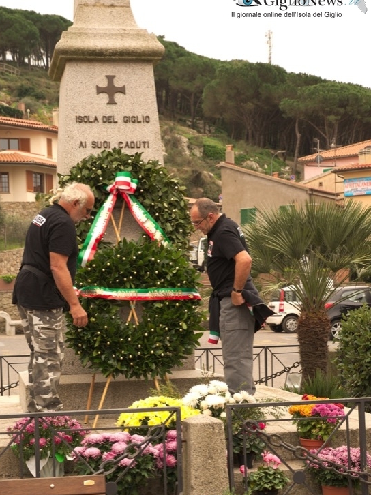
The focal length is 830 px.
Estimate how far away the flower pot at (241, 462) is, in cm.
554.3
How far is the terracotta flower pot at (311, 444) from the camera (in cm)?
582.4
